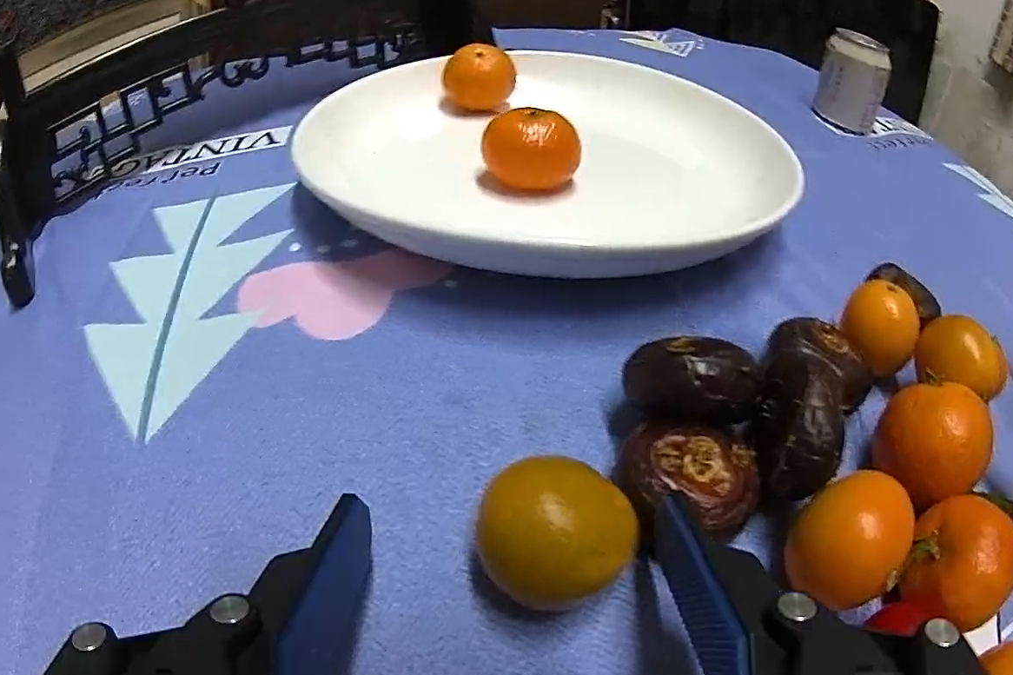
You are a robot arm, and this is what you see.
Question: Suppose an object were set at the exact midpoint of the dark brown fruit at (680, 376) and the red tomato at (903, 619). Would it show up left of the dark brown fruit at (680, 376) in the image?
A. no B. yes
Answer: A.

Question: With a dark bar growing down from the image's top, would the red tomato at (903, 619) stay uncovered longer than the dark brown fruit at (680, 376)?
A. no B. yes
Answer: B.

Question: If the red tomato at (903, 619) tows the dark brown fruit at (680, 376) behind it, which way is the pair heading in the image, left or right?
A. right B. left
Answer: A.

